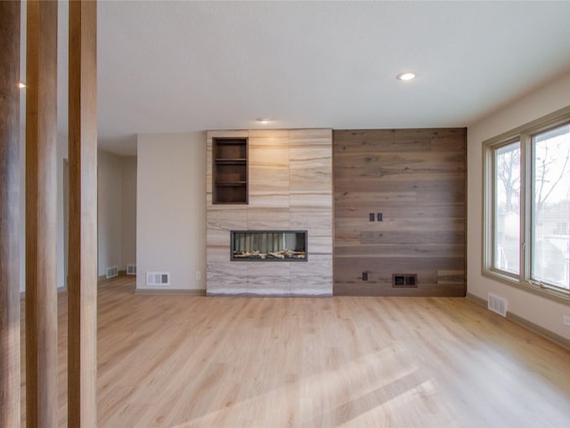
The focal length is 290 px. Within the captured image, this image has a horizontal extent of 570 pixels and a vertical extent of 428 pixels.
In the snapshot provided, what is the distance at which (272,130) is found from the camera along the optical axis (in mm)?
4426

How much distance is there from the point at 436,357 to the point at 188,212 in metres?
3.78

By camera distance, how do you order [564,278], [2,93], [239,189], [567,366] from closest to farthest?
[2,93] → [567,366] → [564,278] → [239,189]

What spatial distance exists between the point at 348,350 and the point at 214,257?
8.40ft

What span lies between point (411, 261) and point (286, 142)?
2.63 m

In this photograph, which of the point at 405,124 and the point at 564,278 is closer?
the point at 564,278

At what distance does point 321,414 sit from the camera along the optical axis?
1.75m

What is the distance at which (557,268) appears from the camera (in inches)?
109

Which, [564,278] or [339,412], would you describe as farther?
[564,278]

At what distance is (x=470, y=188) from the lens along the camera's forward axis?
4.17 metres

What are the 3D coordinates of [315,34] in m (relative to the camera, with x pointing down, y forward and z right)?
(-1.26, 2.02, 0.21)

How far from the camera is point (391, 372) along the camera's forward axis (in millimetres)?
2208

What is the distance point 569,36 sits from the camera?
1.99m

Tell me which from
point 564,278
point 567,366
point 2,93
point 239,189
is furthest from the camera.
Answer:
point 239,189

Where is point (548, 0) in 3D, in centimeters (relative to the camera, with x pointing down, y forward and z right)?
(-127, 167, 157)

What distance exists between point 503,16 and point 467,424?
2519 millimetres

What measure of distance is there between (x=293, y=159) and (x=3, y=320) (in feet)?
12.0

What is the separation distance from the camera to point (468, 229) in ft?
13.8

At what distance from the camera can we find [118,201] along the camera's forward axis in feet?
20.3

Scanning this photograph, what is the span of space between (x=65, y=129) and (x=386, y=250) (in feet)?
17.1

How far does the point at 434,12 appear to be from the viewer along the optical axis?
1789mm

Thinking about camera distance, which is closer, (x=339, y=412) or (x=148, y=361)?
(x=339, y=412)

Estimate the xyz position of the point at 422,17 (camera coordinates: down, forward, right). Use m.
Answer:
(-1.27, 1.84, 0.89)
